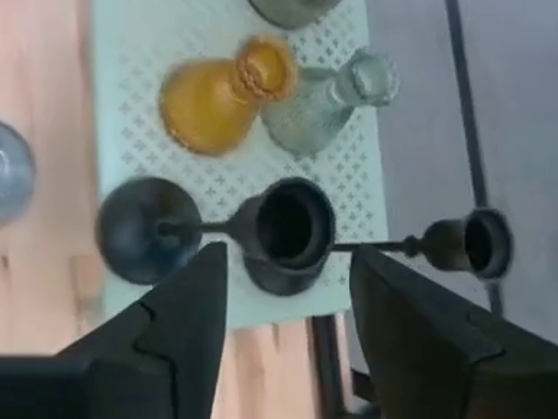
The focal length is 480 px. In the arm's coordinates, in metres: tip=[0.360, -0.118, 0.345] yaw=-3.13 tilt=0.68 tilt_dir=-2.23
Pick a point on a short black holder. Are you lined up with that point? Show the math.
Short black holder: pixel (152, 228)
Where the gripper would land if lowered vertically: (115, 260)
Gap right in the picture: about 0.018 m
Gap up in the picture: about 0.019 m
Picture right, in the arm's axes = (cos(yaw), sin(yaw)) = (cos(-3.13), sin(-3.13)) = (-1.000, -0.012)
Picture up, in the arm's axes = (-sin(yaw), cos(yaw)) = (0.012, -1.000)
Move = gap right * picture right + gap up * picture up = 0.018 * (-1.000, -0.012) + 0.019 * (0.012, -1.000) = (-0.018, -0.019) m
Goal = tip + move = (0.360, -0.118) + (-0.018, -0.019) = (0.342, -0.137) m
Length of the move = sqrt((-0.018)^2 + (-0.019)^2) = 0.026 m
Lined up (within 0.02 m)? 0.026 >= 0.02, so no
